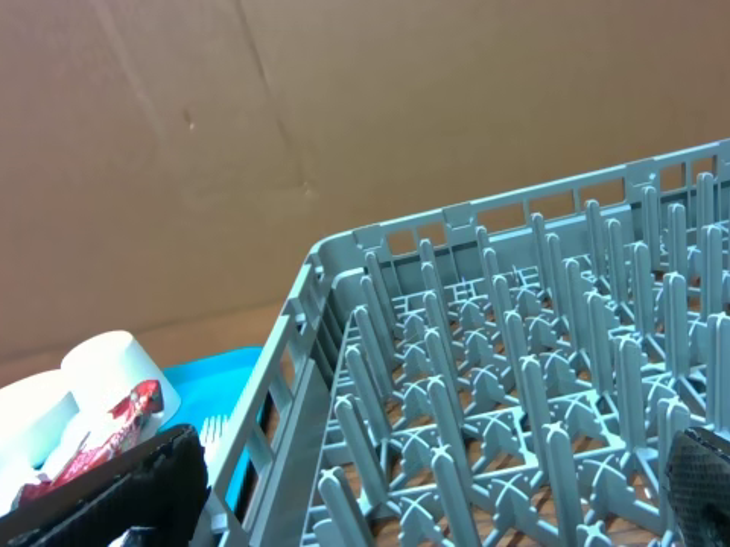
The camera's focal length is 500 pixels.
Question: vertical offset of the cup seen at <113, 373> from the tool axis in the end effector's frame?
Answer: down by 7.1 inches

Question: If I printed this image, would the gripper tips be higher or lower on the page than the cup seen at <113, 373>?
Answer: lower

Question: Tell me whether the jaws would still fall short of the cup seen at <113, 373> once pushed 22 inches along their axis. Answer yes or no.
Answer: no

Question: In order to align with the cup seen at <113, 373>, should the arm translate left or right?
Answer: left

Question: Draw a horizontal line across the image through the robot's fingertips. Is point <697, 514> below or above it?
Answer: below

